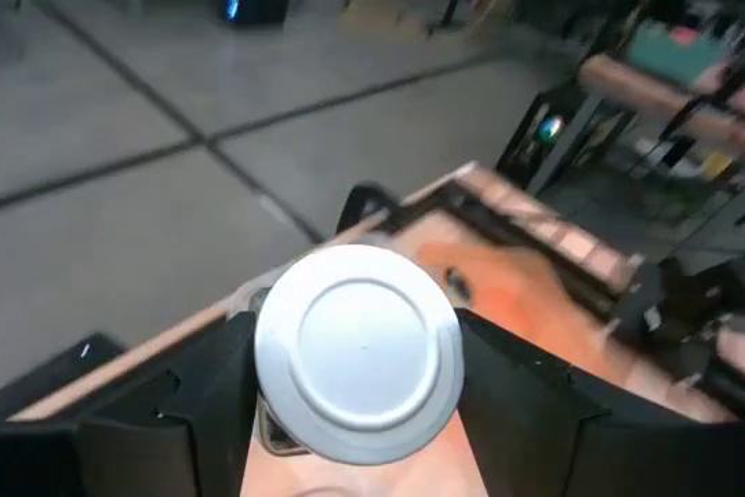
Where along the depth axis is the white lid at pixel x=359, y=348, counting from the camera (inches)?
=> 3.6in.
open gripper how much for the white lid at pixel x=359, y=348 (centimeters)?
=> 4.4cm.
